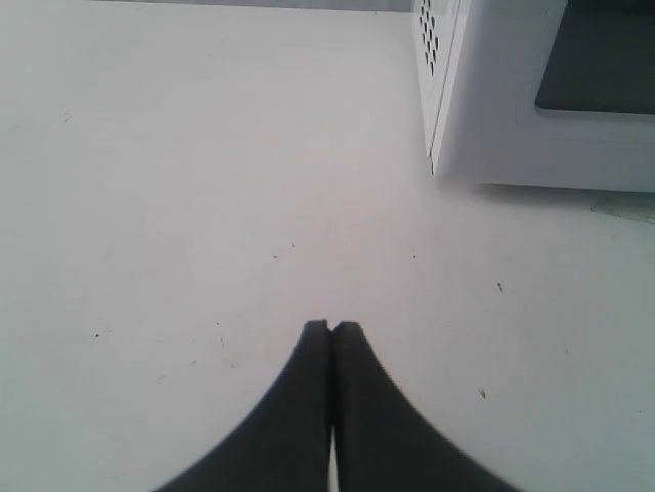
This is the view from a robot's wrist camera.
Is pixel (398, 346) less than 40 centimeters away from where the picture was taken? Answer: Yes
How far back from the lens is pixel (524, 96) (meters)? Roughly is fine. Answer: 0.32 meters
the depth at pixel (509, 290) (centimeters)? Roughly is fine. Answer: 31 centimeters
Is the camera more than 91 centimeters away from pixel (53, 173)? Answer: No
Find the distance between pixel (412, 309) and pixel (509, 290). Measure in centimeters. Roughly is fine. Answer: 6 centimeters
